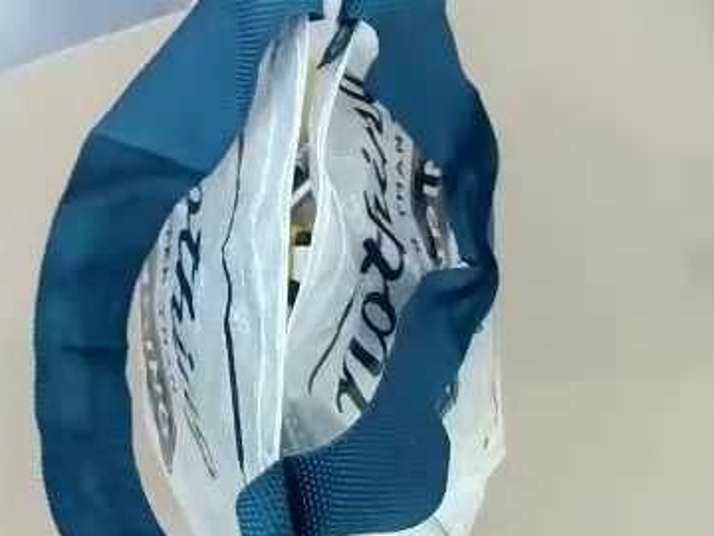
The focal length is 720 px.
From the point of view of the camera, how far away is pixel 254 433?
127 mm

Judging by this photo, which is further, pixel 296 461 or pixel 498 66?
pixel 498 66

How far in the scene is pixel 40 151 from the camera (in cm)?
48.9

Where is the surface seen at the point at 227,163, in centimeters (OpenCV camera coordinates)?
(-2.4, -1.9, 13.0)

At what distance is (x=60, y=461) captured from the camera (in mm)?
148

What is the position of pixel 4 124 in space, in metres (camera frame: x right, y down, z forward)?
(-0.260, -0.112, 0.486)

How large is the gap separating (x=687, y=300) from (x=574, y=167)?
0.431 feet

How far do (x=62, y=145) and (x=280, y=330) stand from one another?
0.425m

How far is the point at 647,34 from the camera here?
0.469 m

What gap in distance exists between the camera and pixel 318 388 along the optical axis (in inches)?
5.36

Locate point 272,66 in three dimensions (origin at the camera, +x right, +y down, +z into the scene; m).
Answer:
(-0.014, -0.035, 0.121)

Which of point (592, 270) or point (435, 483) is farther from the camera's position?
point (592, 270)

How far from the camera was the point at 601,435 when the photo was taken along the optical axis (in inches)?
20.12

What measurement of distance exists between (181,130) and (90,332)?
0.050m

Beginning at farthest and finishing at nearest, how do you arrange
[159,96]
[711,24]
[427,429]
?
[711,24]
[427,429]
[159,96]

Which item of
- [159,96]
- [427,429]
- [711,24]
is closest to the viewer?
[159,96]

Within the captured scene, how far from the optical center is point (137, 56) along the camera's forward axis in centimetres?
47.8

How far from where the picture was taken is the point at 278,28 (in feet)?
0.378

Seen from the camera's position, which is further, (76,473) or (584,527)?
(584,527)

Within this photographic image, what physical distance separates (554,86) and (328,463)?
0.411 m

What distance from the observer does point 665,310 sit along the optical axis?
49.7 centimetres

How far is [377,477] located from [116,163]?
0.078 m

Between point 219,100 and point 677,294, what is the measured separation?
45.8cm
